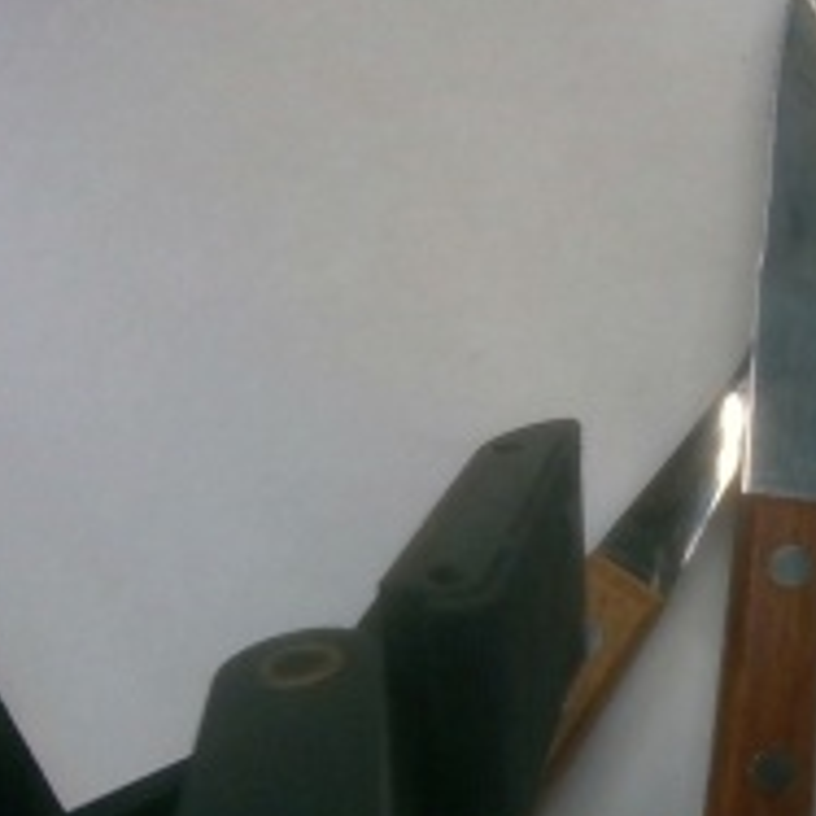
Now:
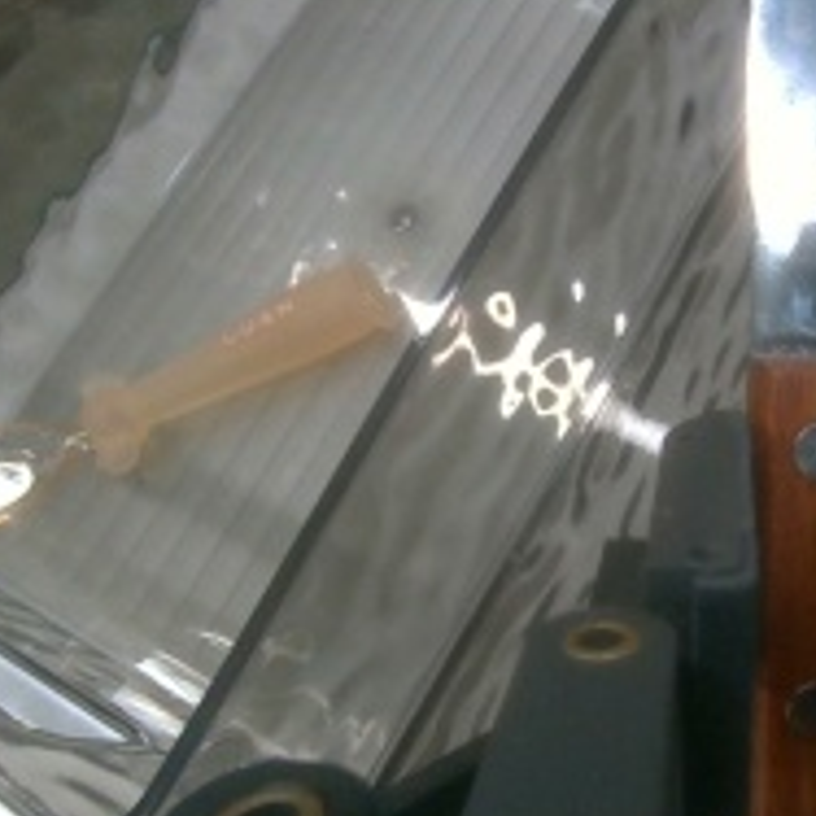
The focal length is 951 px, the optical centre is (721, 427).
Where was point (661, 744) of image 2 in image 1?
on the gripper
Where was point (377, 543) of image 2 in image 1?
out of view
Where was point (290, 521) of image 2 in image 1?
out of view
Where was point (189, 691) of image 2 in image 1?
out of view
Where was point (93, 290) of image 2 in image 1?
out of view
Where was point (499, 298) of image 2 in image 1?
out of view
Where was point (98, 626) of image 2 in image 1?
out of view
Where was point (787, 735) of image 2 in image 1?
on the gripper
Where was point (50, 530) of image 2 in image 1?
out of view
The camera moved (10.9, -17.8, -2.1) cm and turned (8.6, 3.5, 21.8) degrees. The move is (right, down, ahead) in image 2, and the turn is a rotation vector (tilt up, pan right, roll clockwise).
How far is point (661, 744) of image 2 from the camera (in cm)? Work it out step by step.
Same point in image 1: it moves with the camera, so can't triangulate
Depth ≈ 5.8 cm
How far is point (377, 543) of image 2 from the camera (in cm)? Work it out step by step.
Same point in image 1: out of view, so can't triangulate
Depth ≈ 16.0 cm
